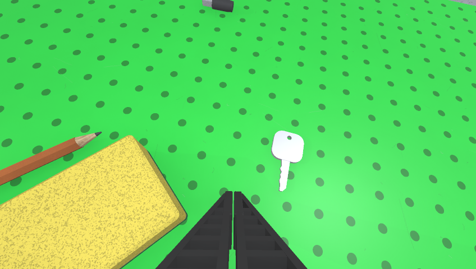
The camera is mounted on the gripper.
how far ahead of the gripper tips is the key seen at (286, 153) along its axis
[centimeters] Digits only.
2.4
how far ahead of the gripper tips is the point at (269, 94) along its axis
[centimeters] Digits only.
5.6
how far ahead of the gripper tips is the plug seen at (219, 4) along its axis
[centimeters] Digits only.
10.1
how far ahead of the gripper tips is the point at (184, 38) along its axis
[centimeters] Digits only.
8.3
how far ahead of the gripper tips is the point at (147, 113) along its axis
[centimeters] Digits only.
3.7
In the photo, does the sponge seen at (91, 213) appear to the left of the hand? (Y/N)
Y
